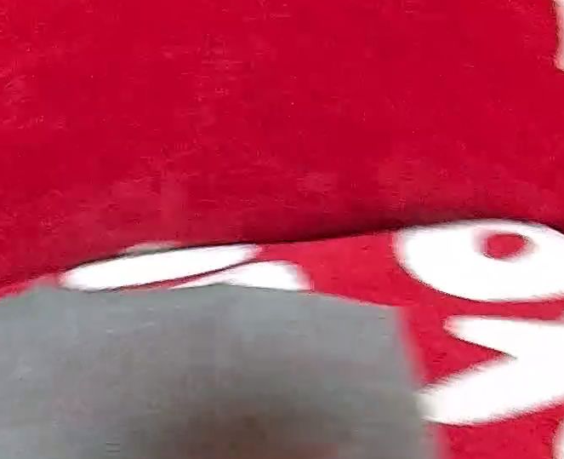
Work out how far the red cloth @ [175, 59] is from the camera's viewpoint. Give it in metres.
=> 0.228
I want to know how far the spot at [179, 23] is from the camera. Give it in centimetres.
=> 22.2
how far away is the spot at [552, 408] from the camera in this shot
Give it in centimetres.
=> 18.3
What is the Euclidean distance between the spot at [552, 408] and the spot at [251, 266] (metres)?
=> 0.155
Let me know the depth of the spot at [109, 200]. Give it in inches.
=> 10.3
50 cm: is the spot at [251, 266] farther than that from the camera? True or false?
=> False
